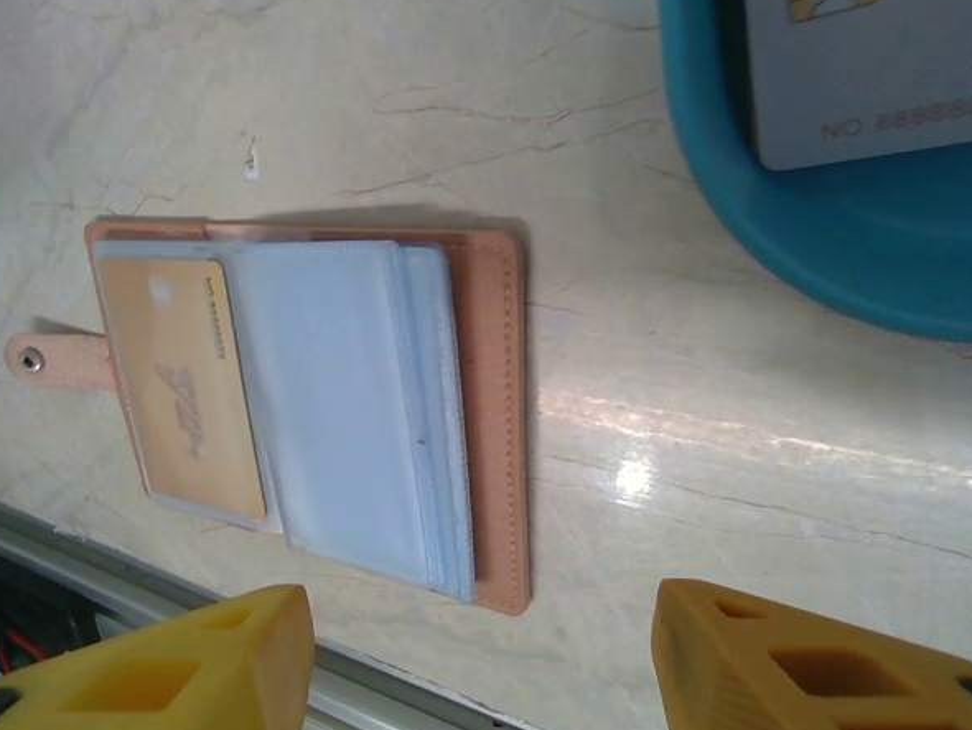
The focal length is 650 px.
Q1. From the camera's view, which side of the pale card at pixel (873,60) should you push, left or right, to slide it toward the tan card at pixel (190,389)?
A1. right

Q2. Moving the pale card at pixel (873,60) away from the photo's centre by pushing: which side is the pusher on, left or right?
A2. left

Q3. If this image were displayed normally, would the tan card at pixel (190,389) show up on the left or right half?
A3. left

